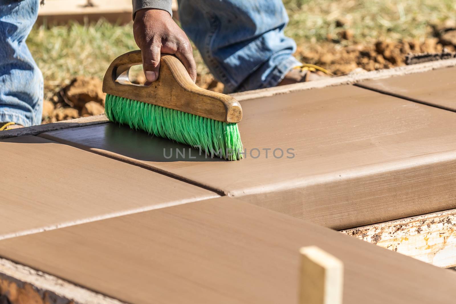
Operator: What is the distance between the camera and the rock at (x=85, y=91)?
A: 3.91 m
B: 2.52 m
Robot: B: 2.52 m
Operator: Give the 3D distance separating the push broom at (x=174, y=106) and the rock at (x=85, y=91).
A: 1.81 m
B: 0.19 m
C: 0.85 m
D: 0.40 m
Robot: C: 0.85 m
Operator: Checking: how far is the wooden brush handle at (x=170, y=89) from the denim cuff at (x=280, y=72)?
A: 2.00 m
B: 0.65 m
C: 0.94 m
D: 1.37 m
Robot: B: 0.65 m
Operator: Could you estimate how far the denim cuff at (x=280, y=72) is from the camera?
A: 1.29 m
B: 4.22 m
C: 2.33 m
D: 7.63 m
Robot: C: 2.33 m
Operator: Relative to the camera, is the point at (x=308, y=89) farther off than the wooden brush handle?
A: No
B: Yes
Robot: B: Yes
